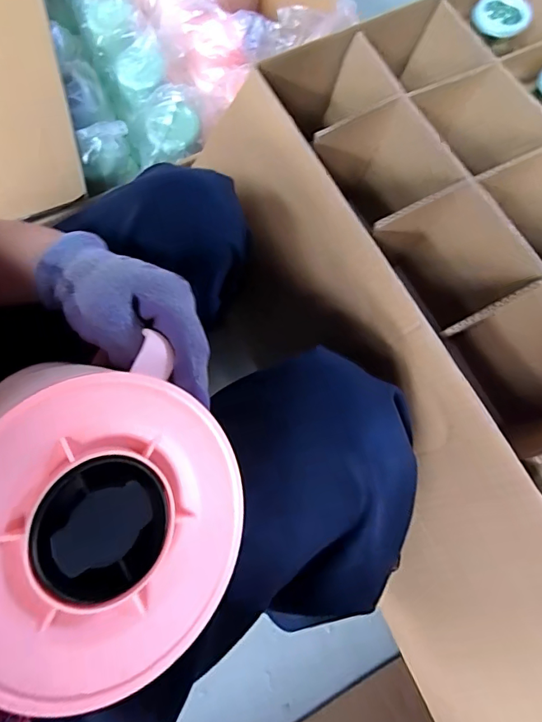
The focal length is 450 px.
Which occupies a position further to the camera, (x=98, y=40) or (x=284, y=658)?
(x=284, y=658)

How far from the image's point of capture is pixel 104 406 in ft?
0.633

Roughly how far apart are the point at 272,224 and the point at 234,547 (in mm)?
320

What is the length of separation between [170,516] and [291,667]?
604 mm

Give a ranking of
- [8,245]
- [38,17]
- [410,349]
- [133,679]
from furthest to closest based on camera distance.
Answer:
[38,17] > [410,349] > [8,245] > [133,679]

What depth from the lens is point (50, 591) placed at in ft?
0.620

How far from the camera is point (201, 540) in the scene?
22.4 centimetres

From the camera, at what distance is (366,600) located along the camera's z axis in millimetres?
392

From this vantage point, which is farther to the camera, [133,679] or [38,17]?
[38,17]

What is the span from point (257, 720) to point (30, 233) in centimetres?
70.2

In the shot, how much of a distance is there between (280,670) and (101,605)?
60.3cm

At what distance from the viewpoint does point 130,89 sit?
56.4 centimetres

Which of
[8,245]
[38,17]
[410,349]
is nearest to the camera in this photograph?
[8,245]

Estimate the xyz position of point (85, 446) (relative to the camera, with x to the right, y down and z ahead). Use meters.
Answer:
(-0.082, 0.034, 0.196)

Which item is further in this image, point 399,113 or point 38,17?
point 38,17

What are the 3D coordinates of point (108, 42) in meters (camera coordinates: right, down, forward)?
(-0.234, -0.464, 0.552)

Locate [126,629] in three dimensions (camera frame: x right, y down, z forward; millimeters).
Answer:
(-64, 109, 208)

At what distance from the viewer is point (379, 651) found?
0.713 meters

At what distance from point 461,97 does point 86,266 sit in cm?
48.0

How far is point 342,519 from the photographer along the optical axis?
32.8cm

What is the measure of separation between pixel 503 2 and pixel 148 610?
0.657 metres

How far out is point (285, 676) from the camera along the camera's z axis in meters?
0.713

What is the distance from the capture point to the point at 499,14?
0.486 meters
